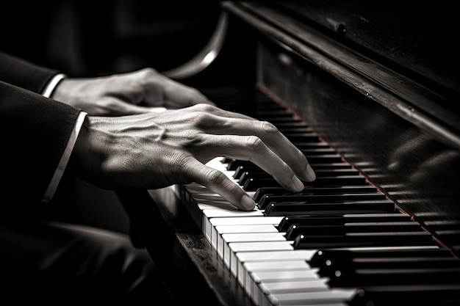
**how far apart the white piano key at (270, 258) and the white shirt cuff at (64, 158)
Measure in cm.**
Close to 18.4 cm.

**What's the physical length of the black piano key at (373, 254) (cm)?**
Somewhere around 8.7 cm.

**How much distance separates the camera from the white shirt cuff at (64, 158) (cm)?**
About 67.7 cm from the camera.

